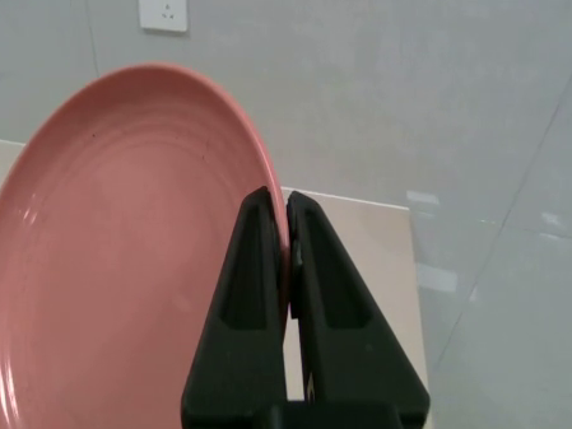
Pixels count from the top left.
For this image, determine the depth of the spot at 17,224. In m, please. Approx. 0.179 meters
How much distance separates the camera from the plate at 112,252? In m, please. Approx. 0.167 meters
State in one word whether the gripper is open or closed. Closed
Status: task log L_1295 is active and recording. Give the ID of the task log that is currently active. The active task log is L_1295.
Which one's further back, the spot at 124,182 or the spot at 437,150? The spot at 437,150
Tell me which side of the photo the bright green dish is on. The dish is on the left side, but it is pink rather than green.
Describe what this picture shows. A black gripper holds a pink dish by its rim above a pale surface, with a shiny grey tiled wall and a white wall socket behind.
